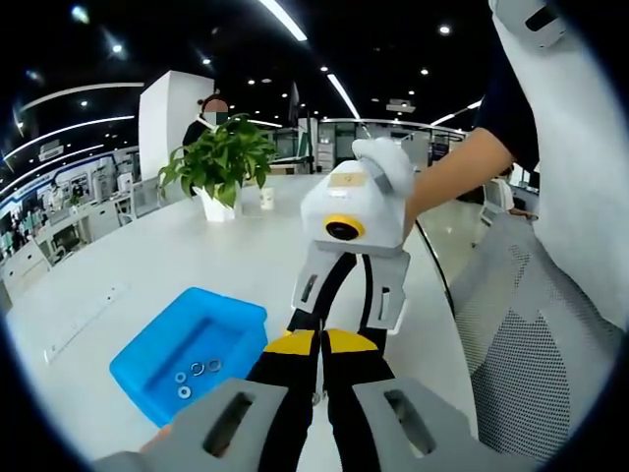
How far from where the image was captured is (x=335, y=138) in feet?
17.01

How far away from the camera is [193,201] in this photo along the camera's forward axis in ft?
3.28

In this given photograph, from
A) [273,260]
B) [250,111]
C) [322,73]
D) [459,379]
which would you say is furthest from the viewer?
[250,111]

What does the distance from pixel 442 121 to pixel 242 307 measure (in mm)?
6598

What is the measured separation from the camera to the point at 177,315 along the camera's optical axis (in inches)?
7.94

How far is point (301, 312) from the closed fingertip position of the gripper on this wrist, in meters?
0.06

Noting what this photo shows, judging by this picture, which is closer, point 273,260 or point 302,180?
point 273,260

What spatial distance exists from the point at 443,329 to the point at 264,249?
1.264 ft

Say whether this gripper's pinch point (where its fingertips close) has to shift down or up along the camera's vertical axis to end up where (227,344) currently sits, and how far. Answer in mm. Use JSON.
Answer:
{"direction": "down", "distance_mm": 73}

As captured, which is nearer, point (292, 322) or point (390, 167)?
point (390, 167)

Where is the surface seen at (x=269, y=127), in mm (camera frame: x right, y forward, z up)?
(-1317, 4919, 2943)

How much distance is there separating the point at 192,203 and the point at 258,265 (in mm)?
820

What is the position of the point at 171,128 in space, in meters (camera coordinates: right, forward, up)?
(-2.170, 2.173, 1.602)

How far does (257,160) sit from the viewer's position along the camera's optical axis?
0.56 metres

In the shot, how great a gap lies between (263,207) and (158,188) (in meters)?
2.17

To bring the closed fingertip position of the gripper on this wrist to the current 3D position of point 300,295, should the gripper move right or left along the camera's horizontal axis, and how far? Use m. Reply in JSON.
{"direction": "left", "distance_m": 0.020}

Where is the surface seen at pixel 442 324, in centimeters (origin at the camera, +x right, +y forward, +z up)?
(17.1, 23.3, -12.0)

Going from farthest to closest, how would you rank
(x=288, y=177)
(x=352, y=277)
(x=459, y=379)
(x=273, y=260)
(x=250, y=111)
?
1. (x=250, y=111)
2. (x=288, y=177)
3. (x=273, y=260)
4. (x=352, y=277)
5. (x=459, y=379)

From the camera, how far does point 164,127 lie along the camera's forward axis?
208.4cm

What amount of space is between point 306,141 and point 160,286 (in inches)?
73.49

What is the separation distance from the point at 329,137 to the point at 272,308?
18.441 feet

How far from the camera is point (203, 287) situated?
31.7cm

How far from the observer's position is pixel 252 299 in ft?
0.98

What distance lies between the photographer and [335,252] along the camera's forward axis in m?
0.18

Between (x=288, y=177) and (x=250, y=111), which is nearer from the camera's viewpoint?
(x=288, y=177)

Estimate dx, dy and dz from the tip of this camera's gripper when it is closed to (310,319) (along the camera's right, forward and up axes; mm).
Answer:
(-11, 52, -11)

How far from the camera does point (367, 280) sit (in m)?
0.17
